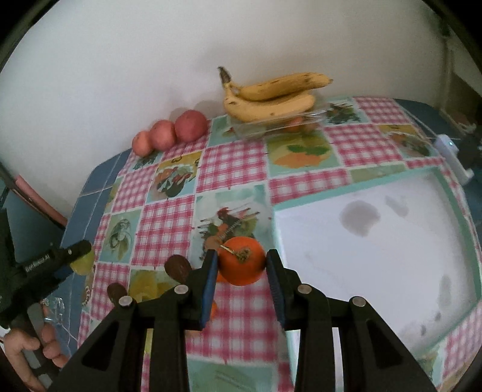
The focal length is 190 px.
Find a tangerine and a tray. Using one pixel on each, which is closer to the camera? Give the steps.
Tangerine: at (241, 264), depth ≈ 11.2 cm
Tray: at (376, 241), depth ≈ 18.3 cm
Depths: 11.2 < 18.3
Answer: tangerine
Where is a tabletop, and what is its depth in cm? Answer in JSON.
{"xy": [232, 162], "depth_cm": 32.2}
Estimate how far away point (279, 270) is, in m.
0.09
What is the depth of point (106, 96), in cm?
36.9
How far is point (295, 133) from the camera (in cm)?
32.3
